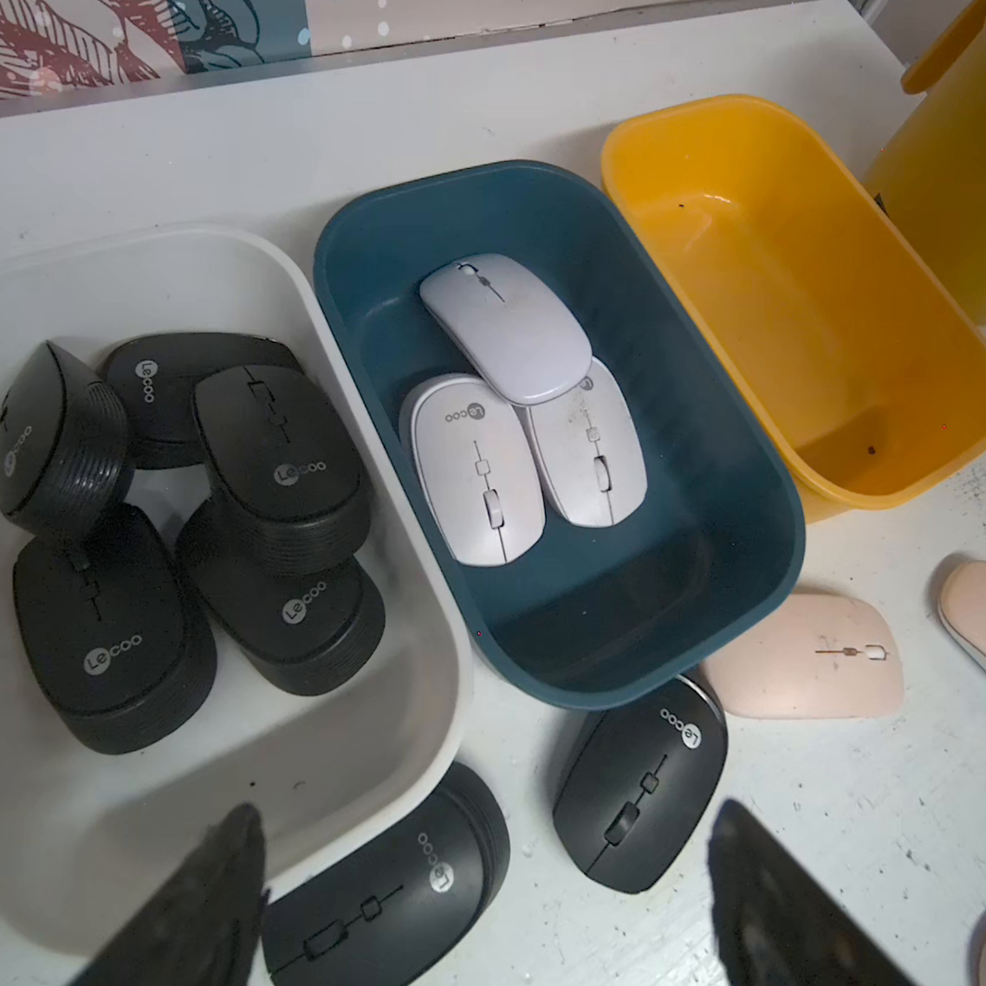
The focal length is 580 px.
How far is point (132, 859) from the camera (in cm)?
22.4
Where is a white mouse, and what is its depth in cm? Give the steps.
Location: (463, 431)
Edge pixels: (443, 375), (508, 562)
Apparent size = √((508 − 443)² + (562 − 375)²) = 198 px
True size ≈ 9.2 cm
Depth = focal length × true size / apparent size = 580 × 9.2 / 198 = 26.9 cm
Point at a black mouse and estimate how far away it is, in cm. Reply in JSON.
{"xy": [116, 629], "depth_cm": 22.3}
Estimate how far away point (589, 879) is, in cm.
25.5
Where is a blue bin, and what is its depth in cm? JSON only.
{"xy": [624, 600], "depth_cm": 30.0}
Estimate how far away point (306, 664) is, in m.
0.23
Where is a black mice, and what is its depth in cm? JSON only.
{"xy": [641, 777], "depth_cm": 24.7}
